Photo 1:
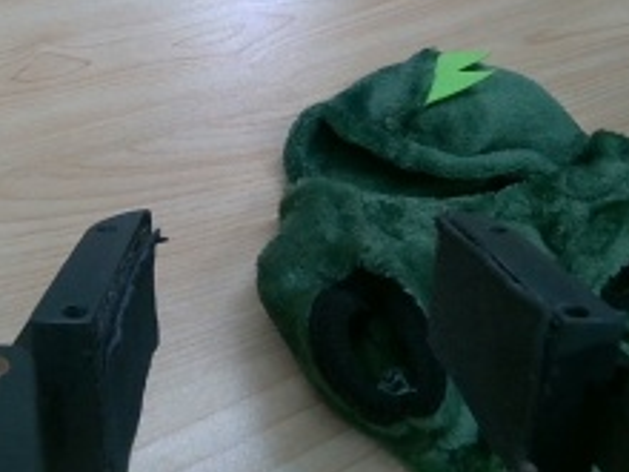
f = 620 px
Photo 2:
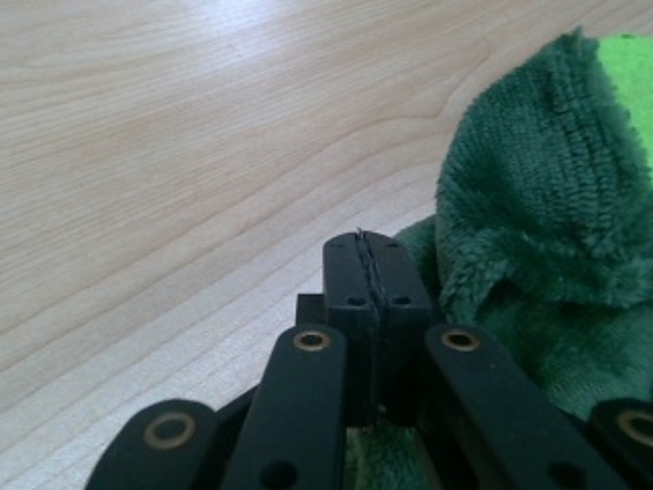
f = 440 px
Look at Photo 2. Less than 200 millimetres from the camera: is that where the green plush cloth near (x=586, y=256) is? yes
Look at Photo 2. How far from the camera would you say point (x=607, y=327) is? 84 millimetres
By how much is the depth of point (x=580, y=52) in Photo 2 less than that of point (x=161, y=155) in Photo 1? 124 millimetres
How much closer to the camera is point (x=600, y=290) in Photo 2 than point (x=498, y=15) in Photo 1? 239 millimetres
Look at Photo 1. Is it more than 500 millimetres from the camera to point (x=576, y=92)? no
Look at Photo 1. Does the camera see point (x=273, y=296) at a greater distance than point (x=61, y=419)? yes
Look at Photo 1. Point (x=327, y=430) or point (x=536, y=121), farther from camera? point (x=536, y=121)
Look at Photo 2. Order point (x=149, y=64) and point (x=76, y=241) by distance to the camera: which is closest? point (x=76, y=241)
